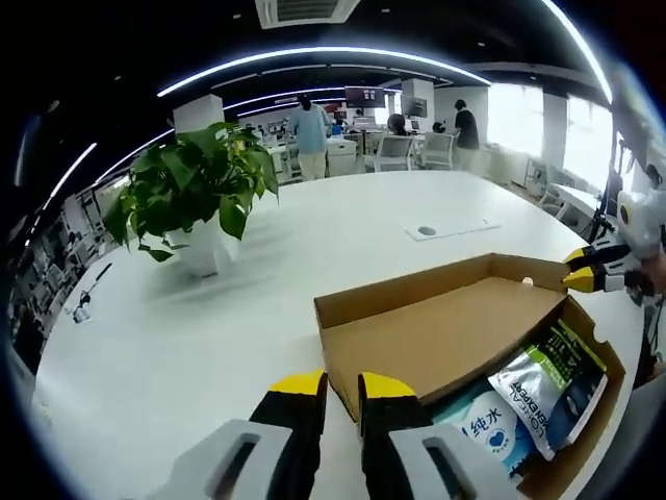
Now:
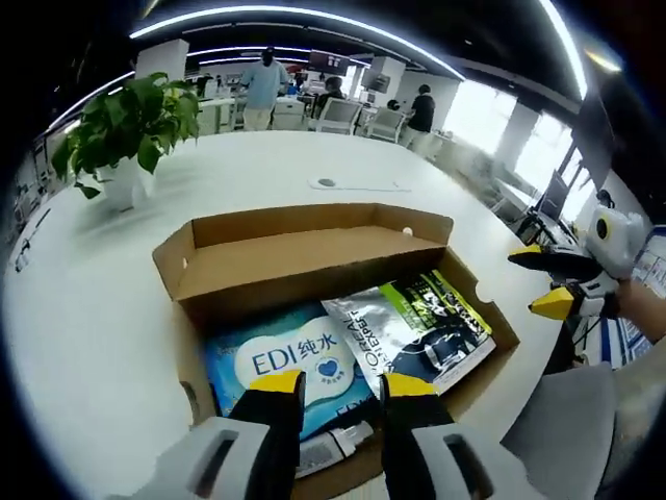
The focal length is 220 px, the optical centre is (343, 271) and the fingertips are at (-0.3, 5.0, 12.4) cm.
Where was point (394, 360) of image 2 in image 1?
[549, 419]
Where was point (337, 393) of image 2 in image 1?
[504, 457]
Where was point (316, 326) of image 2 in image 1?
[483, 403]
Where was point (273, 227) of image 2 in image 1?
[406, 297]
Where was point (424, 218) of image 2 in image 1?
[544, 267]
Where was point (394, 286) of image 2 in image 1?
[538, 348]
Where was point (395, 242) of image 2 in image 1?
[524, 297]
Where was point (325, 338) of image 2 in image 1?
[491, 412]
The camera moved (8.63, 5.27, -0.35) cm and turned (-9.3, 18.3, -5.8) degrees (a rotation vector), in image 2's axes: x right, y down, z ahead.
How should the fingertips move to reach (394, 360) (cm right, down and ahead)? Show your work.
Same point in image 1: (549, 419)
Lens distortion: too large to triangulate
Depth by eye ≈ 16.4 cm
Right of the camera ≈ 4.1 cm
Down from the camera ≈ 7.2 cm
Offset = (right, down, depth) − fingertips = (4.1, 7.2, 16.4) − (-0.3, 5.0, 12.4) = (4.4, 2.2, 4.0) cm
Would closing now pinch that exact spot? no
